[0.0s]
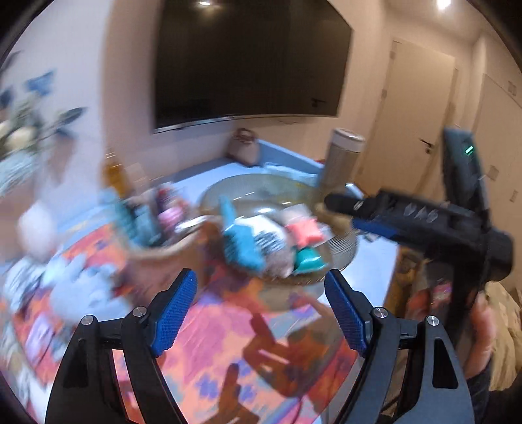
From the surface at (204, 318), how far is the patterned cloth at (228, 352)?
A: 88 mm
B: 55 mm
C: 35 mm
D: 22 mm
B: 55 mm
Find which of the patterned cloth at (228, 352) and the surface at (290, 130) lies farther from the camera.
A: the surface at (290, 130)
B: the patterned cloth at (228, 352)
A: the surface at (290, 130)
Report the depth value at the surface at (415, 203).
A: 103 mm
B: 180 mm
A: 103 mm
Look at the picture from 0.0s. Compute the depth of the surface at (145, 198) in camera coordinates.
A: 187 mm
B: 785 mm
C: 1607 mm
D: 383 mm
A: 187 mm
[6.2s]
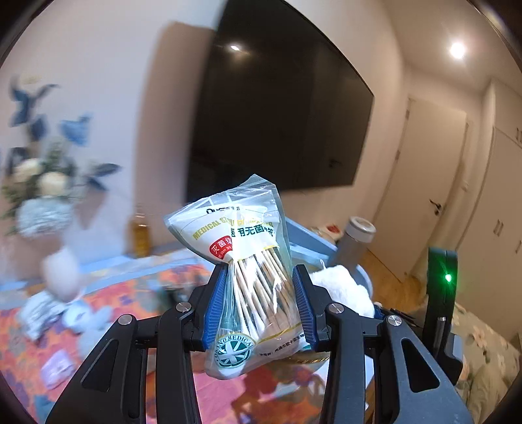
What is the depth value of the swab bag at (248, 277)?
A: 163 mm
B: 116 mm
B: 116 mm
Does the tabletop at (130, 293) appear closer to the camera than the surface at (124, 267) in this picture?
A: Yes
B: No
A: Yes
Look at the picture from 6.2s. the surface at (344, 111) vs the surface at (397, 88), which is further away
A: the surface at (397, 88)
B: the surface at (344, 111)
A: the surface at (397, 88)
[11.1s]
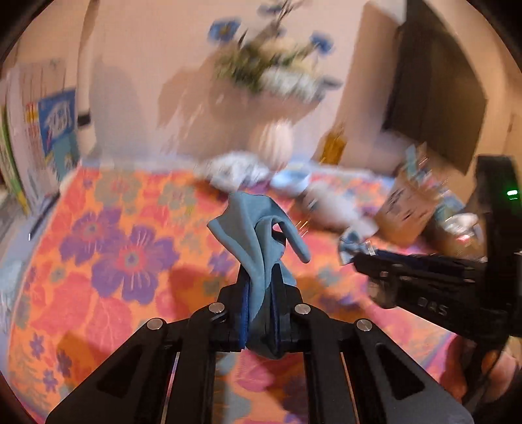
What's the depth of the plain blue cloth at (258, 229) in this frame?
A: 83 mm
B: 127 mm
B: 127 mm
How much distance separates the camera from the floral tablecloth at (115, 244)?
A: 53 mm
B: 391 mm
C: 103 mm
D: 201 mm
D: 201 mm
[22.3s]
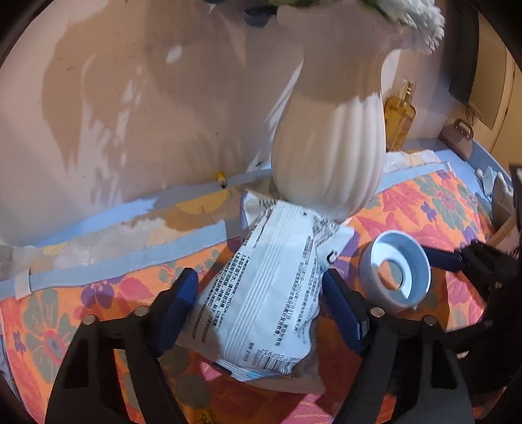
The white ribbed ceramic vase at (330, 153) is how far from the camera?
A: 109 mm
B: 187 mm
A: 109 mm
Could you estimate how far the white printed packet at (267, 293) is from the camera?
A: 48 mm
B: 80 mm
B: 80 mm
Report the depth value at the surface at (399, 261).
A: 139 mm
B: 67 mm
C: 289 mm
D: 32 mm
A: 139 mm
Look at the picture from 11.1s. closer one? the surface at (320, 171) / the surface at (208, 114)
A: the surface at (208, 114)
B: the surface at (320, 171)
A: the surface at (208, 114)
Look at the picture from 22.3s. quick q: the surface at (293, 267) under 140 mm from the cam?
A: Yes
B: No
A: Yes
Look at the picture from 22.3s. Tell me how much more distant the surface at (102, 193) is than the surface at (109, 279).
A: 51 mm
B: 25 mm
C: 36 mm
A: 51 mm
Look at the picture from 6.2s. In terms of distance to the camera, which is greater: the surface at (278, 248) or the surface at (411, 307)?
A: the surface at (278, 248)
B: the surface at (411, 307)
B: the surface at (411, 307)
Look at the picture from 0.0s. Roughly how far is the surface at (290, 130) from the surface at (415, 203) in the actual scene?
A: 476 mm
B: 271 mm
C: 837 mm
C: 837 mm
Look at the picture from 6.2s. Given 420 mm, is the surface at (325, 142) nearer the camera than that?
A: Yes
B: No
B: No
